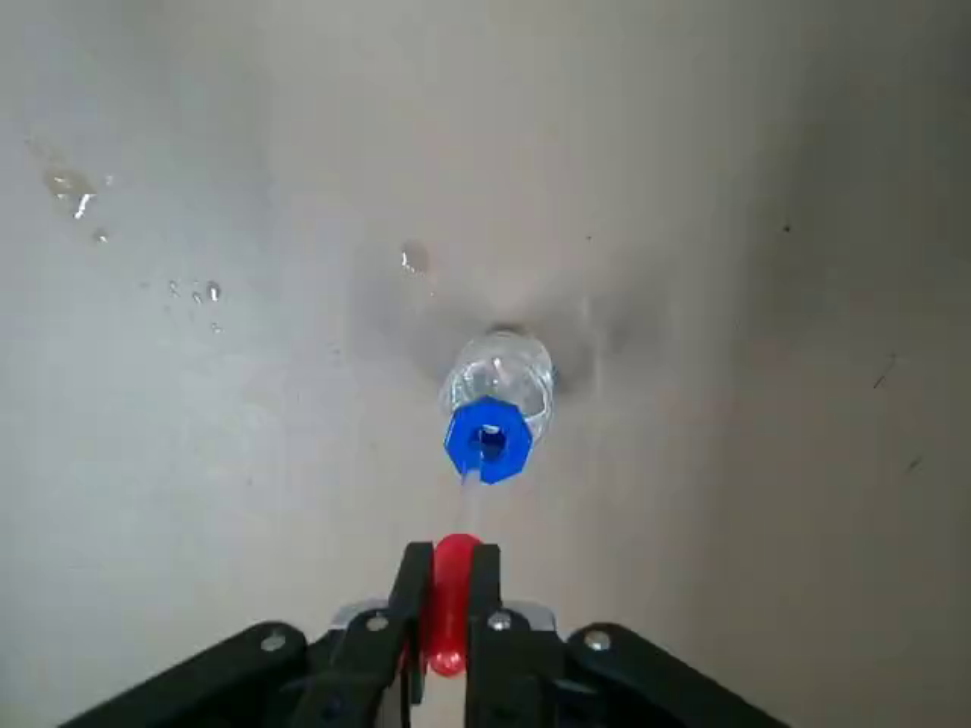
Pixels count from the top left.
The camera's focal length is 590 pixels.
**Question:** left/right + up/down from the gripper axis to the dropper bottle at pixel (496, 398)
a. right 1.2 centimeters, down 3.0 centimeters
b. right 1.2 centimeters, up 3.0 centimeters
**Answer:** b.

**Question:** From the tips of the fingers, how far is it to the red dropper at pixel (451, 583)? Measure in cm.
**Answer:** 1.2 centimeters.

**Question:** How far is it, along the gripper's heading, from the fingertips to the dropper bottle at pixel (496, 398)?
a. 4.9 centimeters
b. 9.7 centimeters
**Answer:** b.

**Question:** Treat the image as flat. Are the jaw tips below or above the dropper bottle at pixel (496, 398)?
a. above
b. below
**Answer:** b.

